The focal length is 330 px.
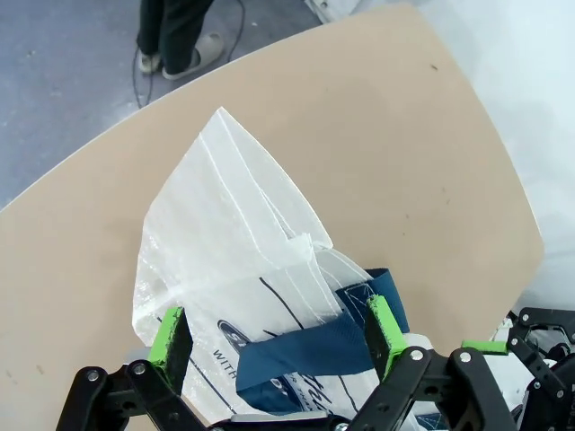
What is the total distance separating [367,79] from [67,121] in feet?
4.105

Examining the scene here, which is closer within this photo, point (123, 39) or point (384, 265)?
point (384, 265)

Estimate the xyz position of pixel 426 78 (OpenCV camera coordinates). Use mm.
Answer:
(232, -237, 476)

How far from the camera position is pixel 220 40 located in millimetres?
1309

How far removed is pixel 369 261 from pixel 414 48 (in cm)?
37.3

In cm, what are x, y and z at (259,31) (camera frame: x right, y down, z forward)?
(-13.3, -89.6, 137.0)

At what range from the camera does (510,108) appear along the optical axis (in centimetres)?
98.0

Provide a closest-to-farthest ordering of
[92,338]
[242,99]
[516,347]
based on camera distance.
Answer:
[516,347] < [92,338] < [242,99]

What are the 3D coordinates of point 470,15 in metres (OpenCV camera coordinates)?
(0.680, -0.760, 0.903)

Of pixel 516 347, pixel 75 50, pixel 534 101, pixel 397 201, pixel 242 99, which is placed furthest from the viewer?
pixel 75 50

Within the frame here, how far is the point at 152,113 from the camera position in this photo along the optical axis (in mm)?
356

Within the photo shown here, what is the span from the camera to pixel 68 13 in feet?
3.679

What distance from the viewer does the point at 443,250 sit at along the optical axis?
45.3 centimetres

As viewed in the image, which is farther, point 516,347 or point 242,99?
point 242,99

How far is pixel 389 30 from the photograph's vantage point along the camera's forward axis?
466mm

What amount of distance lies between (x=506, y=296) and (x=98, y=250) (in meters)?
0.648

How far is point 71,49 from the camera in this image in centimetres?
112.2

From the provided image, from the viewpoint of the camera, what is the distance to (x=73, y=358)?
305 millimetres

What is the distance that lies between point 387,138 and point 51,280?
0.478m

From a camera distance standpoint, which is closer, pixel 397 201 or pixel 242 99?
pixel 242 99

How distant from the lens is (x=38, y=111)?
1.067m

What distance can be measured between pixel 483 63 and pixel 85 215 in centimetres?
131.5

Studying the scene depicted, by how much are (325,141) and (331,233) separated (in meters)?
0.120
